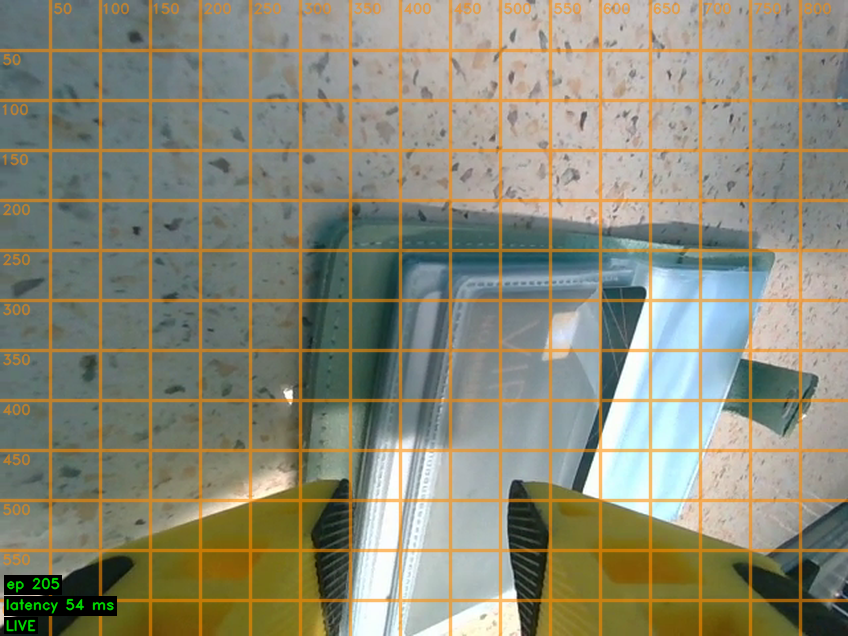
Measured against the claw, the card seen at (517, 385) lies right.
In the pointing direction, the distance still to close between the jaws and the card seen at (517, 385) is 2.2 centimeters.
